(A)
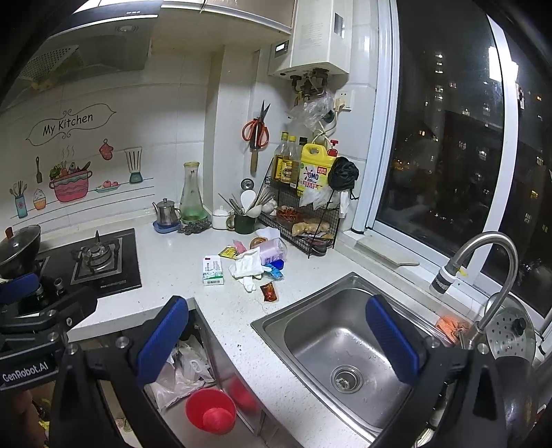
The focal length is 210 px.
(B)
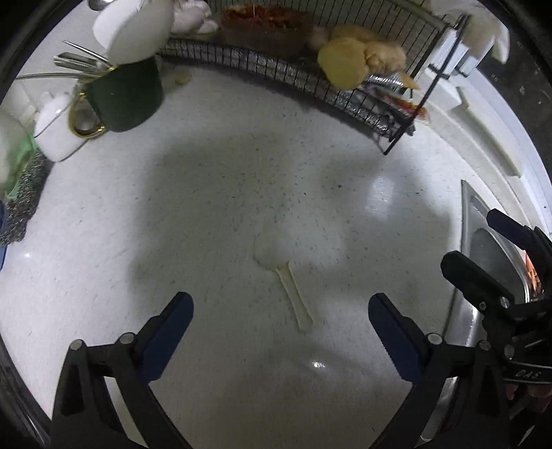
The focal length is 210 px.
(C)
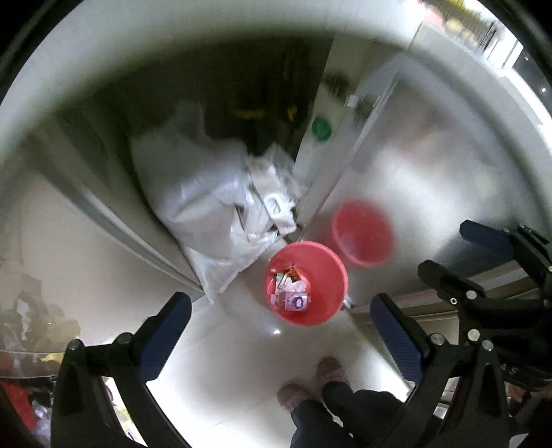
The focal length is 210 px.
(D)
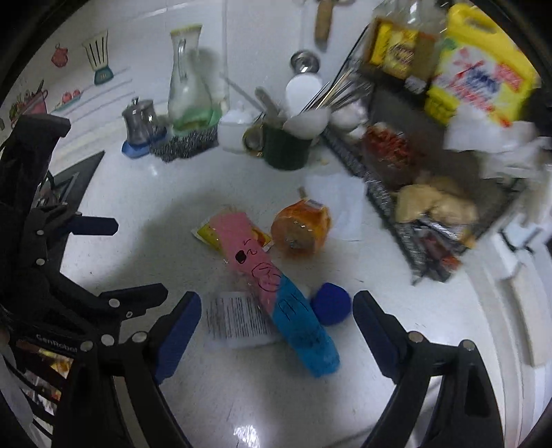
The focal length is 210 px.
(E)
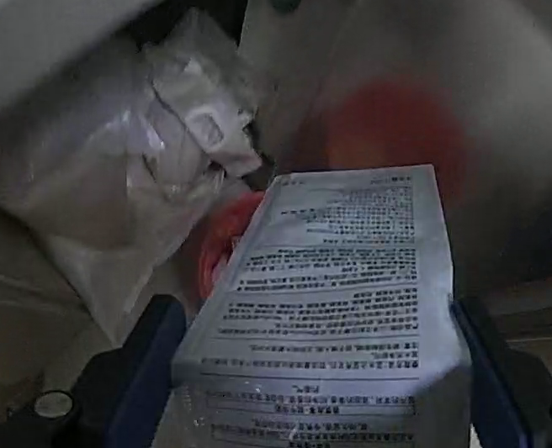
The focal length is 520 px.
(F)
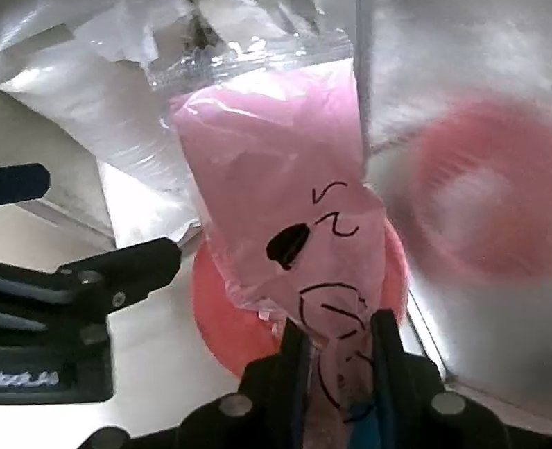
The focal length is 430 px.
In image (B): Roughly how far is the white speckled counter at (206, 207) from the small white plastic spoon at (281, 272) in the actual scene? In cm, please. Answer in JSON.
{"answer_cm": 7.4}
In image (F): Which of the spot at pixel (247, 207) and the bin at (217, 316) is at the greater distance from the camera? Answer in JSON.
{"answer": "bin at (217, 316)"}
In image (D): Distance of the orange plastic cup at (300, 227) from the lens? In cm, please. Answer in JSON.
{"answer_cm": 22.4}
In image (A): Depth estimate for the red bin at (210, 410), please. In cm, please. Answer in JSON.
{"answer_cm": 72.0}
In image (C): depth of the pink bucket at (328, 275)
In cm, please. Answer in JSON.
{"answer_cm": 58.9}
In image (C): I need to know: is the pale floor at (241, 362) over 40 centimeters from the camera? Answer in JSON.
{"answer": true}
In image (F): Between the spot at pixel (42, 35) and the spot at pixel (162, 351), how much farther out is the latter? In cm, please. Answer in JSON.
{"answer_cm": 34.5}
